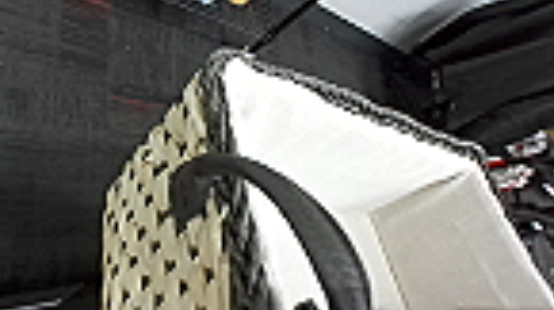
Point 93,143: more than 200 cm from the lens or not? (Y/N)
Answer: N
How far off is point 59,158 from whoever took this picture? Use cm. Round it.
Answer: Approx. 79 cm
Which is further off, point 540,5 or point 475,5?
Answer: Point 475,5
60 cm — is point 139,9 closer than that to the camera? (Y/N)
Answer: N
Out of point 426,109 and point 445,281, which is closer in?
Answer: Point 445,281
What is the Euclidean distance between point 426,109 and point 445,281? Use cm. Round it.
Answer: Approx. 200 cm
